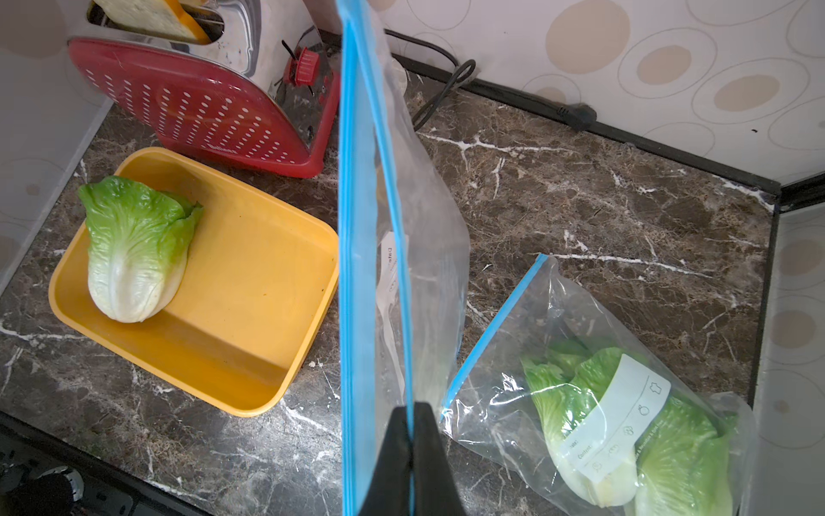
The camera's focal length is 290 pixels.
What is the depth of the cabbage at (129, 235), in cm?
36.3
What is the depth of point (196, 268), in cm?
44.9
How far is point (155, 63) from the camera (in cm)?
30.2
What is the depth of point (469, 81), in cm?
51.4
